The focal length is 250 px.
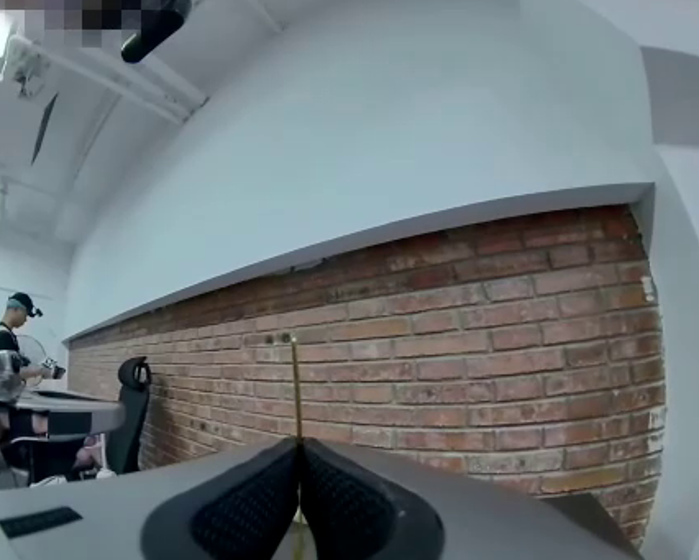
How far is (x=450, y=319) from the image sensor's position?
0.601m

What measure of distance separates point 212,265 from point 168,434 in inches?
35.54

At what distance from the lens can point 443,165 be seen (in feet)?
1.879

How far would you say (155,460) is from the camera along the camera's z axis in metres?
0.867

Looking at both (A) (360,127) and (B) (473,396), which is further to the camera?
(A) (360,127)

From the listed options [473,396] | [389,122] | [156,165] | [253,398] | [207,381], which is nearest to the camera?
[473,396]

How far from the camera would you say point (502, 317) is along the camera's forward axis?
55.6 centimetres

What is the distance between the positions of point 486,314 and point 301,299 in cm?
53.0

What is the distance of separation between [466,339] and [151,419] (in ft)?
5.019

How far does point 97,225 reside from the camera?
1936mm

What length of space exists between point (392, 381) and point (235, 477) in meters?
0.599

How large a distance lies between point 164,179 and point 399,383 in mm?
1654

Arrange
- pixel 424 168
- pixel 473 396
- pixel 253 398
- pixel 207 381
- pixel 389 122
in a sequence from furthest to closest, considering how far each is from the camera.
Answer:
pixel 207 381 > pixel 253 398 > pixel 389 122 > pixel 424 168 > pixel 473 396

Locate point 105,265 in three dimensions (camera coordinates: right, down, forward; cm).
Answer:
(-192.8, -19.1, 144.2)

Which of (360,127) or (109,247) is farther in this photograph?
(109,247)

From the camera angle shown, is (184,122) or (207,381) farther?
(184,122)

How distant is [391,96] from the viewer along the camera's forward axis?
0.700 metres

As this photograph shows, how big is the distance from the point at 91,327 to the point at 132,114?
1.842 meters

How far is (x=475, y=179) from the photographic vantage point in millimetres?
535

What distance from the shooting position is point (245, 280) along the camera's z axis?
83.9 cm

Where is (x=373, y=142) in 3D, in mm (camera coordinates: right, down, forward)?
(74, -387, 673)

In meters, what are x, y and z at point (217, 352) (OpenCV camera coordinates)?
(-0.525, 0.282, 0.871)

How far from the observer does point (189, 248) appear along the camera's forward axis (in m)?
0.908
